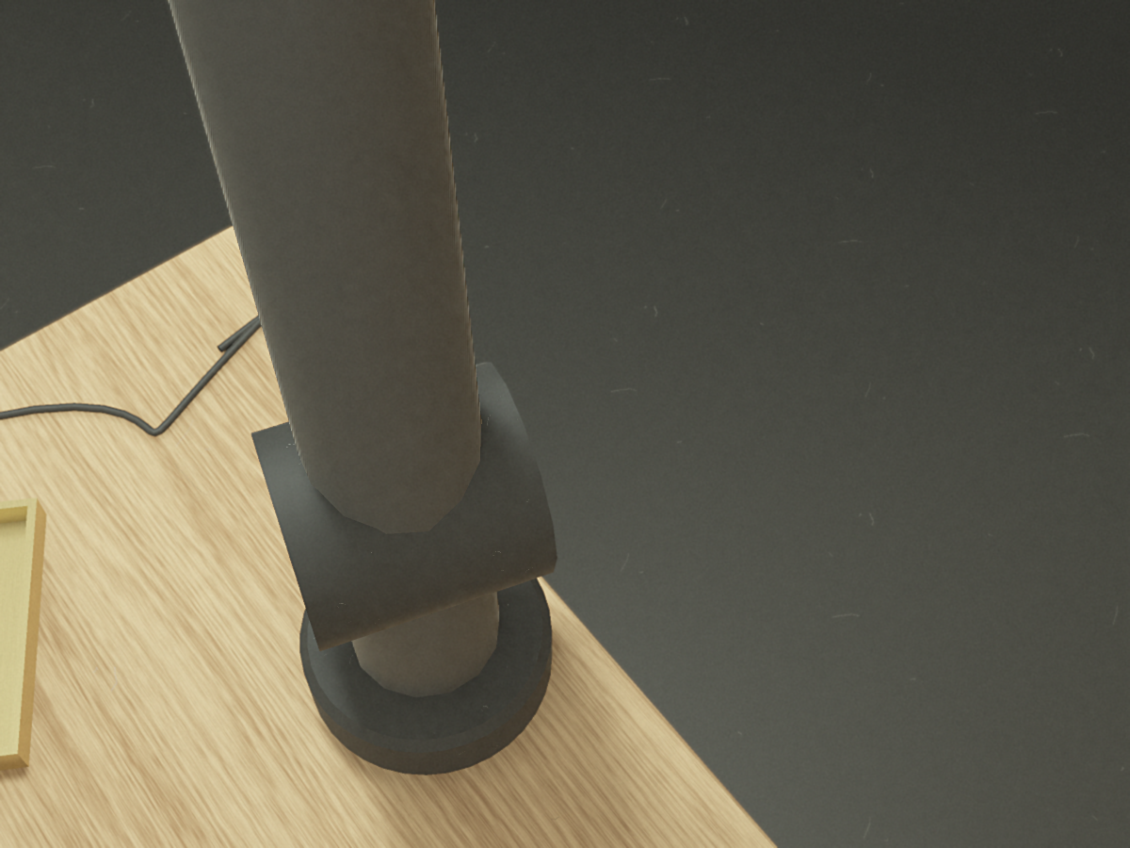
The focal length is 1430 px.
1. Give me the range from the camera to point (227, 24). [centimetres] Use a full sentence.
Point (227, 24) is at a depth of 32.9 centimetres.
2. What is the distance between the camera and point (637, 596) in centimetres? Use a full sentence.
Point (637, 596) lies at roughly 139.7 centimetres from the camera.
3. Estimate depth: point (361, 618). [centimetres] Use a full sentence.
The estimated depth of point (361, 618) from the camera is 50.6 centimetres.
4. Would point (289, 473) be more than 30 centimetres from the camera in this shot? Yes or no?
yes
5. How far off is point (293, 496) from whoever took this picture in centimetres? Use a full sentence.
The estimated depth of point (293, 496) from the camera is 48.9 centimetres.
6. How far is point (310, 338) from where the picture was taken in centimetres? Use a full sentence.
From where the picture was taken, point (310, 338) is about 41.6 centimetres away.
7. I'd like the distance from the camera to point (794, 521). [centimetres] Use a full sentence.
The range from the camera to point (794, 521) is 144.5 centimetres.
